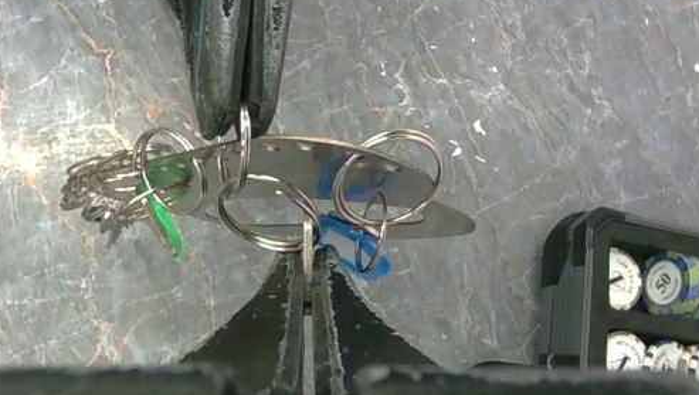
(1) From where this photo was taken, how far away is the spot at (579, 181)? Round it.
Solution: Its depth is about 44 centimeters.
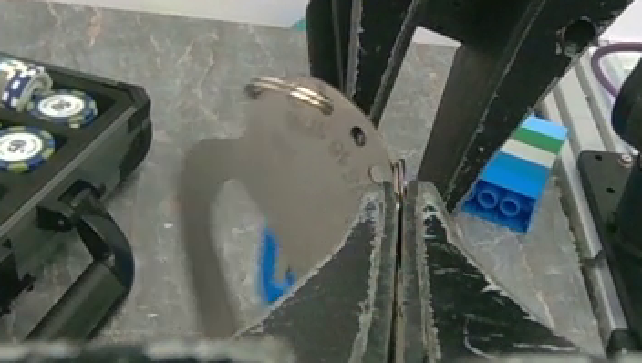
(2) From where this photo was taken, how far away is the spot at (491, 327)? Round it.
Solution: Its depth is about 8 centimeters.
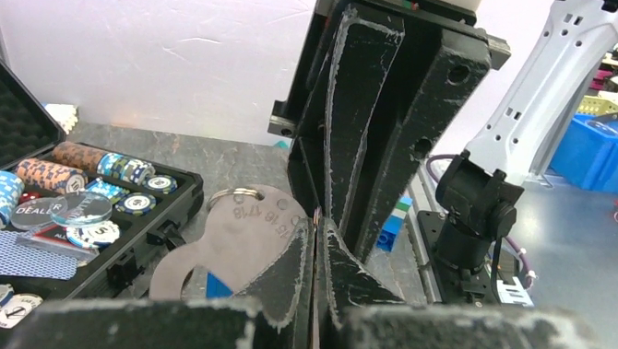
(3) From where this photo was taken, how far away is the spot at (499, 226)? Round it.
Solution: Its depth is about 44 centimeters.
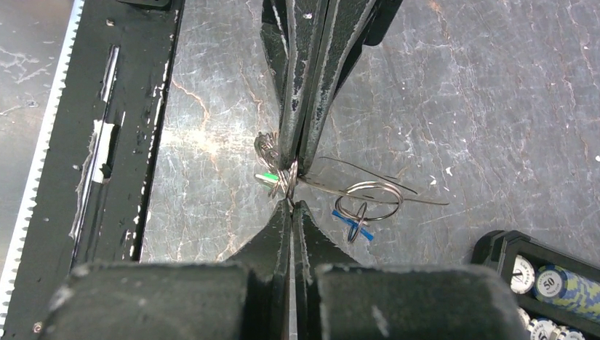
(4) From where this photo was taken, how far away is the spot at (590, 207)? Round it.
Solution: Its depth is about 39 centimeters.
